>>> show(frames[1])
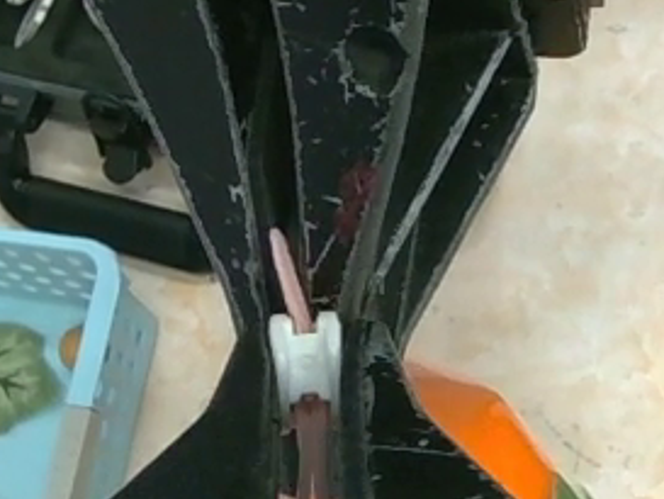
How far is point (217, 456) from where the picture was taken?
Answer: Its depth is about 9.6 cm.
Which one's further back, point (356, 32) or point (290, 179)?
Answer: Point (290, 179) is deeper.
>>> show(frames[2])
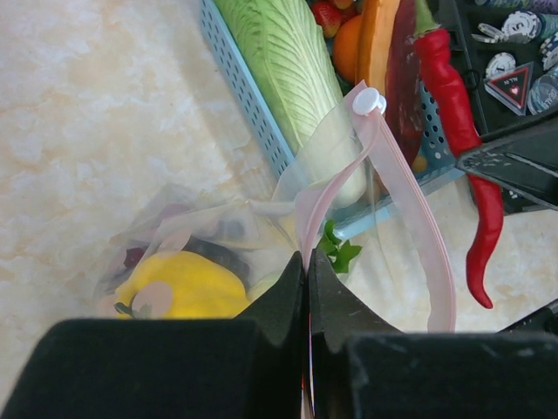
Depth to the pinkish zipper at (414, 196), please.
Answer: That's 19.0 cm.
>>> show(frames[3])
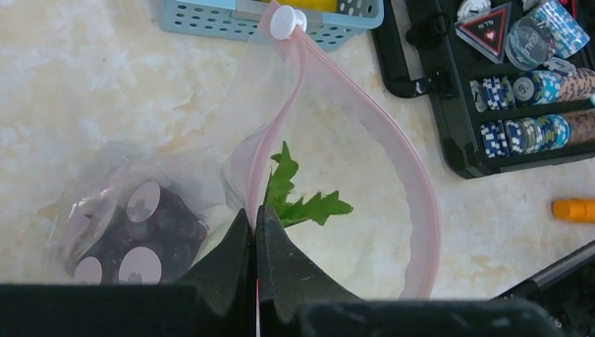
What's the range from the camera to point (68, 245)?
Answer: Depth: 34.4 cm.
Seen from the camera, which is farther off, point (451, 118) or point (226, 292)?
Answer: That's point (451, 118).
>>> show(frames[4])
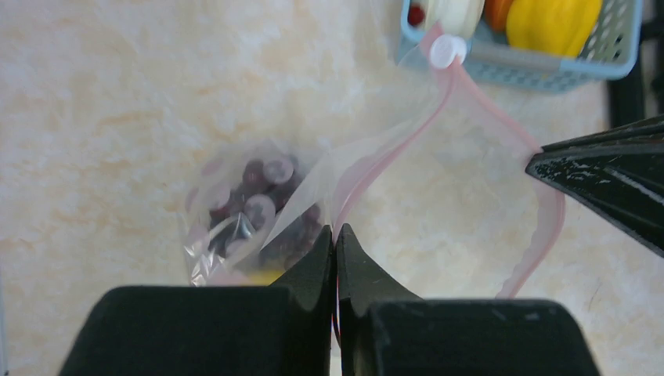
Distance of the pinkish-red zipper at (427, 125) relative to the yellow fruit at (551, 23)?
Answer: Close to 14.4 cm.
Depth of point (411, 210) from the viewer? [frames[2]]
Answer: Around 19.3 cm.
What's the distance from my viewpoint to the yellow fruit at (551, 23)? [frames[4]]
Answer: About 30.6 cm from the camera.
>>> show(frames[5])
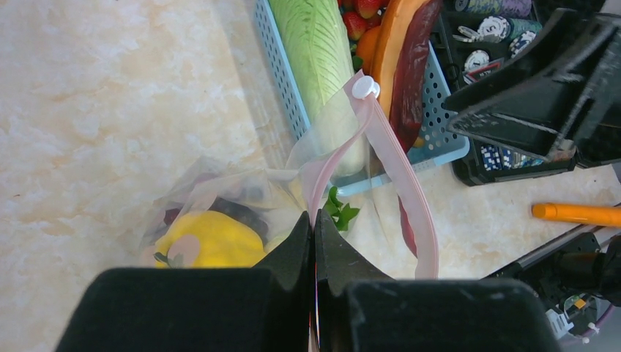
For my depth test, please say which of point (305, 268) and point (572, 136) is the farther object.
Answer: That's point (572, 136).
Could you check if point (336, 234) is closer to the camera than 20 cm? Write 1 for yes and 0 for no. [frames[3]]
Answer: 0
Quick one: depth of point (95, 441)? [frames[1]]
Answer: Depth: 41.1 cm.
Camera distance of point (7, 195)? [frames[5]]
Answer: It's about 31.9 cm away.
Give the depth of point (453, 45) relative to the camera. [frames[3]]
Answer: 47.6 cm.
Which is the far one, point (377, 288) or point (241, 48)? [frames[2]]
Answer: Point (377, 288), it's more distant.
